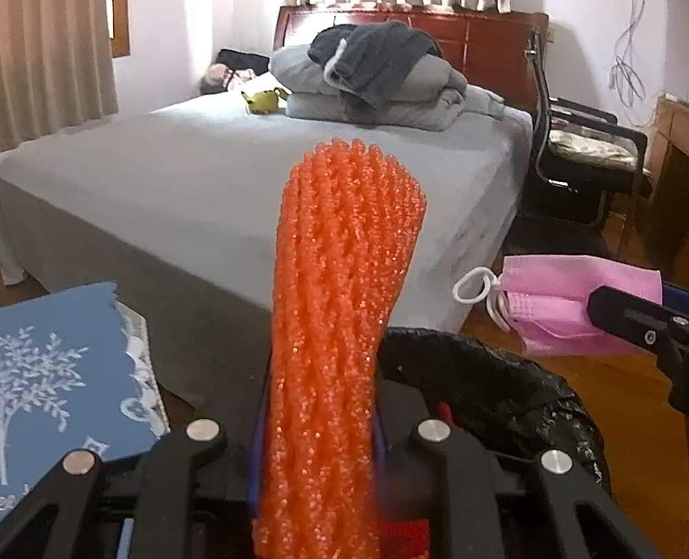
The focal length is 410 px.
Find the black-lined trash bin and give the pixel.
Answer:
(505,392)

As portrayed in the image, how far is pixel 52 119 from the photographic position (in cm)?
165.7

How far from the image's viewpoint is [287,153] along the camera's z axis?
1.120m

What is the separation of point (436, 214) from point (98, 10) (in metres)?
2.258

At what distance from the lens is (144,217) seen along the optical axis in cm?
76.4

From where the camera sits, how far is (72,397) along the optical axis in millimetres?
313

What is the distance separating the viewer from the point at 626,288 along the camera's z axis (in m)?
0.146

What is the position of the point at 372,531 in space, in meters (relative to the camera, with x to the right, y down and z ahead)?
(0.006, 0.052, 0.072)

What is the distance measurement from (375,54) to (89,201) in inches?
40.97

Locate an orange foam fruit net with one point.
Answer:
(343, 352)

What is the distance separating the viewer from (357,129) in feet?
4.554

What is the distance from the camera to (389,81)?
1.321m

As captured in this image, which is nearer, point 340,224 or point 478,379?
point 340,224

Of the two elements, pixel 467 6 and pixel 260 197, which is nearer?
pixel 260 197

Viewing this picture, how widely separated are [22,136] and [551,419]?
2.381 metres

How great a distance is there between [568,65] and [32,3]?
9.712 feet

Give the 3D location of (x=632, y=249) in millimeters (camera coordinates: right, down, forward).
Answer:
(1500, -133, 1732)

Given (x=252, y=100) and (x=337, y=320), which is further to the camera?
(x=252, y=100)

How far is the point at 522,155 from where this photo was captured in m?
1.683
